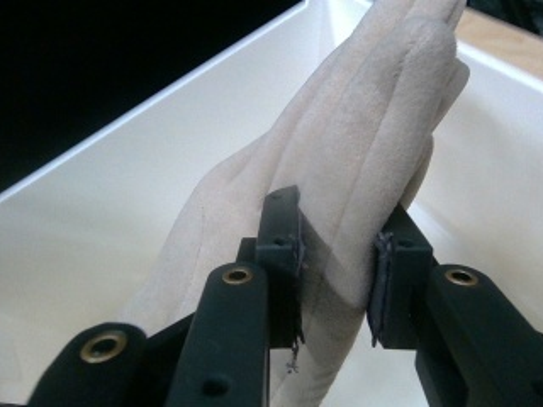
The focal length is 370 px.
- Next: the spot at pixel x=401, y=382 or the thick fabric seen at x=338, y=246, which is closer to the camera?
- The thick fabric seen at x=338, y=246
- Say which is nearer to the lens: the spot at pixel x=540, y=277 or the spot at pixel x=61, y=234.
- The spot at pixel x=540, y=277
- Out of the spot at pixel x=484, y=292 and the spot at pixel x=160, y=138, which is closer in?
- The spot at pixel x=484, y=292
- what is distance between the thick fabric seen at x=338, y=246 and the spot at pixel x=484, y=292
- 3.2 cm
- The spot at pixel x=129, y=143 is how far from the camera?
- 21.3 cm
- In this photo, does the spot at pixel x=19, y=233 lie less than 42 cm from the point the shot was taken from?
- Yes
